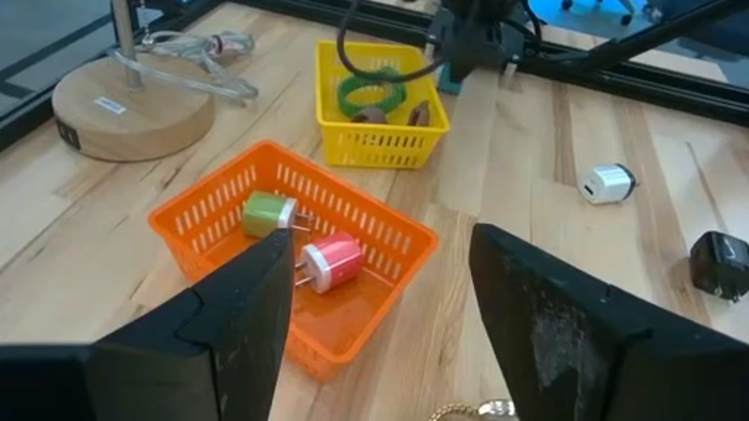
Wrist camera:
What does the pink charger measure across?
4.1cm
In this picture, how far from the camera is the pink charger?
31.7cm
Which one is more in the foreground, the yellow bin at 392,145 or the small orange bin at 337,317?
the small orange bin
